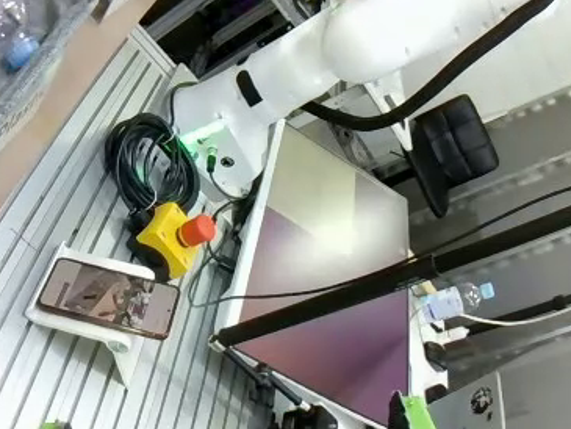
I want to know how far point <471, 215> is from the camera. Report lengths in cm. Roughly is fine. 336
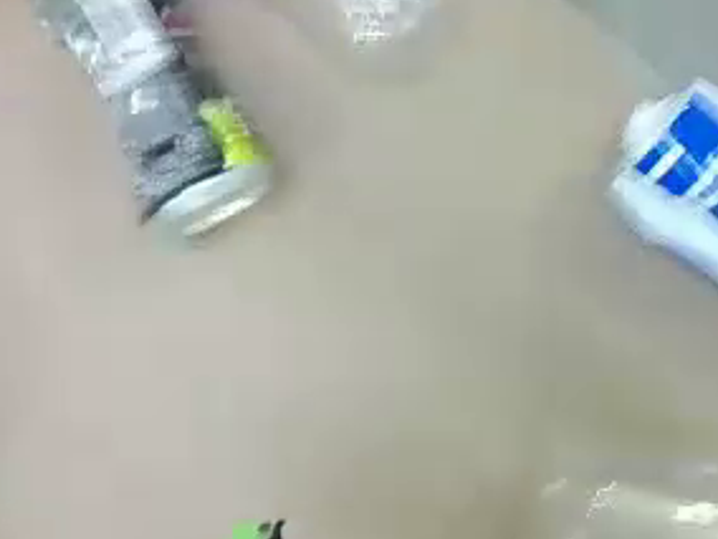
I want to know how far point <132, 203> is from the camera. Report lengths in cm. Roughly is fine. 36
